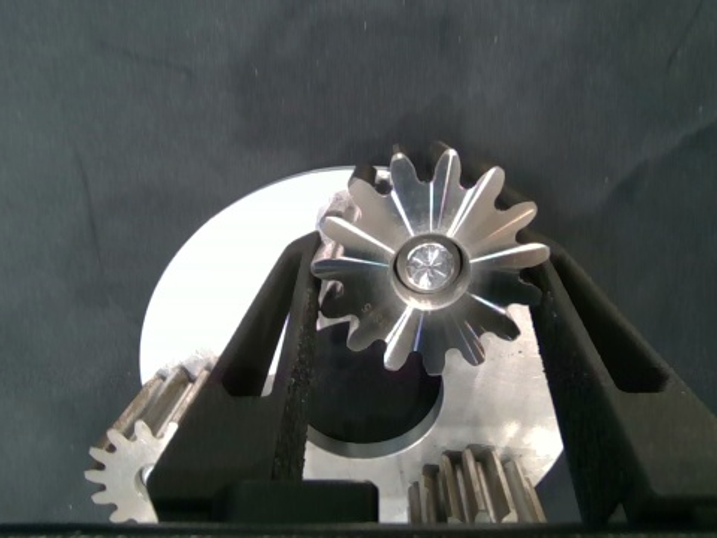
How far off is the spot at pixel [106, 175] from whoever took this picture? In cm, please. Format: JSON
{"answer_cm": 13.9}
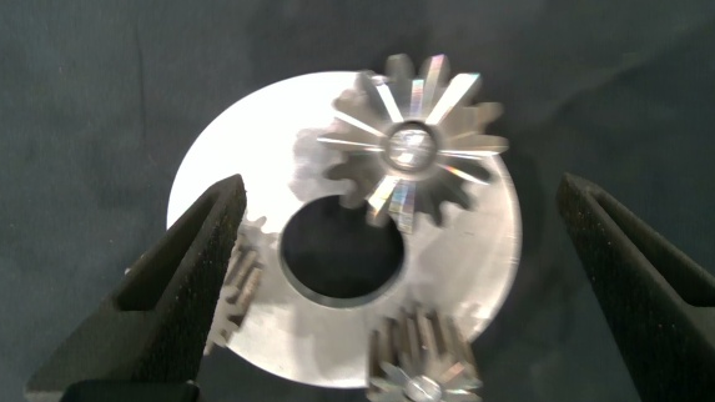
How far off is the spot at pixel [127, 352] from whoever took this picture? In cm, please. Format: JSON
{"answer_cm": 6.9}
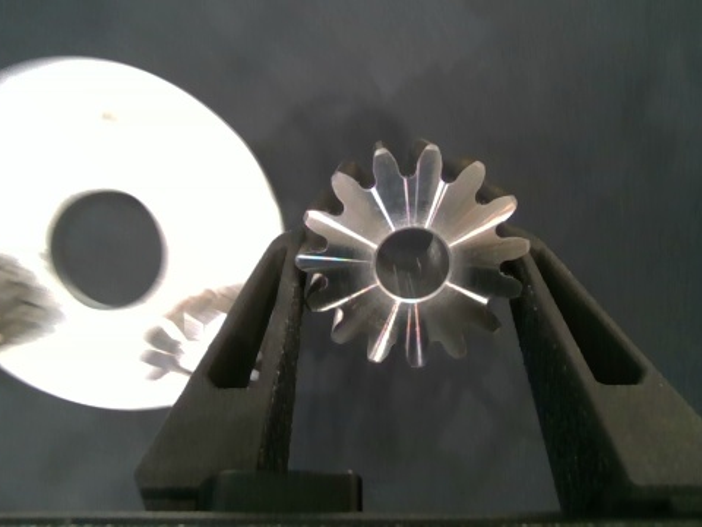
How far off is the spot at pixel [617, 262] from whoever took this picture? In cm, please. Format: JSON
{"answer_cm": 19.4}
